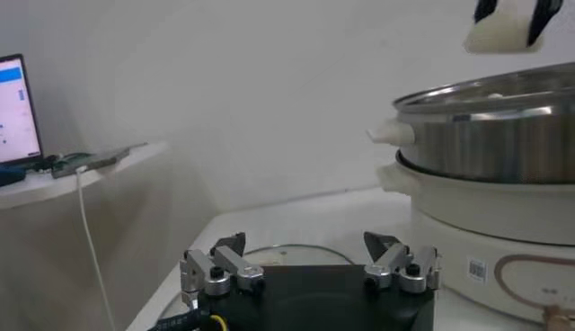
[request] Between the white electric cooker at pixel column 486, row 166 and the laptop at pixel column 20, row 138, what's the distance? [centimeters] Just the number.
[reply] 86.0
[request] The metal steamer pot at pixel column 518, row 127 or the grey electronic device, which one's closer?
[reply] metal steamer pot
